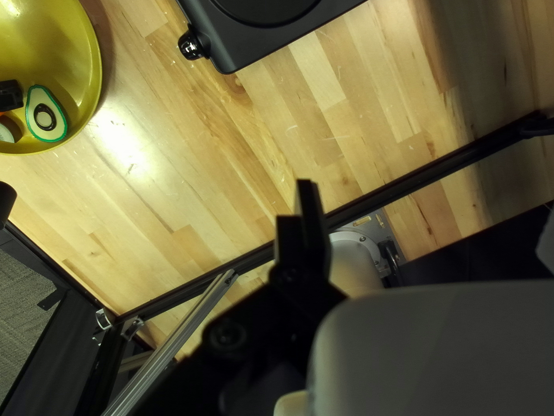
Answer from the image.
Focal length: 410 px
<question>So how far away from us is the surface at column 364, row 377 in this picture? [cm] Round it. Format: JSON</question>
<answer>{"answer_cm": 6}</answer>
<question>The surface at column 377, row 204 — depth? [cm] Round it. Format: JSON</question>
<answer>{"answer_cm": 60}</answer>
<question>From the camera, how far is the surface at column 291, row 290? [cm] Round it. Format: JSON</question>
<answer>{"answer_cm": 10}</answer>
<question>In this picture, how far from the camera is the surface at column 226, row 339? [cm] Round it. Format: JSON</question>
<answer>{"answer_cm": 9}</answer>
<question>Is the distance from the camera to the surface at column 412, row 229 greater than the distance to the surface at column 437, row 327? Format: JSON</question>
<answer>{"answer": true}</answer>
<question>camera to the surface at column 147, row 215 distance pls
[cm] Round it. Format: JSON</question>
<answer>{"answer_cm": 60}</answer>
